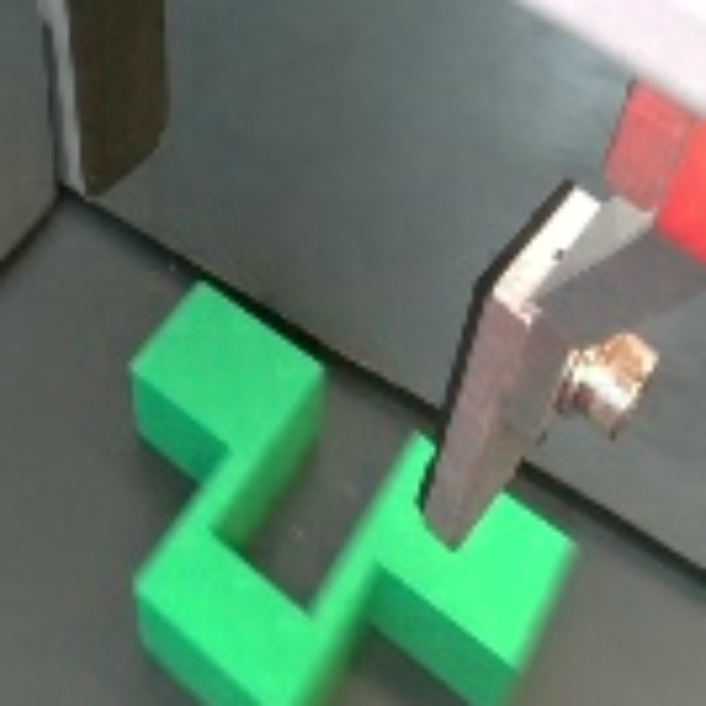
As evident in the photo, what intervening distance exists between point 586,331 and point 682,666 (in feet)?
0.75

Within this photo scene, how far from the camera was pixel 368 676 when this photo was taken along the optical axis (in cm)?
28.8

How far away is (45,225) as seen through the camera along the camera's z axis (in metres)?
0.39

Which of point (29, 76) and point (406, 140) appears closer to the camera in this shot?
point (406, 140)

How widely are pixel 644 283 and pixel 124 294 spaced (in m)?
0.30

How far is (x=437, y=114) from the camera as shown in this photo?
350 millimetres

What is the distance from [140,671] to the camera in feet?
0.91

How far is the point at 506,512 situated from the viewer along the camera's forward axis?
0.965ft

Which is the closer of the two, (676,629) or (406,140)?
(676,629)

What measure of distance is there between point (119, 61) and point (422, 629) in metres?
0.18

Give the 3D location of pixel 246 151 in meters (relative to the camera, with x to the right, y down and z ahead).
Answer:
(-0.048, -0.066, 0.372)

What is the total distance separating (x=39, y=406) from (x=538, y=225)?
26.4 cm

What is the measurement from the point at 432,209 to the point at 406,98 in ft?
0.12

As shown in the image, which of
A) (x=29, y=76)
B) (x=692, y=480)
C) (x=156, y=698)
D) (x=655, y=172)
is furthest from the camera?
(x=29, y=76)

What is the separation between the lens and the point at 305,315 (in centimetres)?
36.3

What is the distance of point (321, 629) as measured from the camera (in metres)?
0.26

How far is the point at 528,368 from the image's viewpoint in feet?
0.39

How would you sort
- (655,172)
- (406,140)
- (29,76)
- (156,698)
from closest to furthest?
(655,172), (156,698), (406,140), (29,76)

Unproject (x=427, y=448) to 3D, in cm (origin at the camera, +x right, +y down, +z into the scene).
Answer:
(2.6, 2.6, 30.5)

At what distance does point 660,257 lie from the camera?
10.2 cm

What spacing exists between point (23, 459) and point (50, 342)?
4.9cm

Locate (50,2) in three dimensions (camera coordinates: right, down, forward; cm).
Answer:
(-5.5, -4.8, 15.0)

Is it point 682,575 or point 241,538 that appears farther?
point 682,575
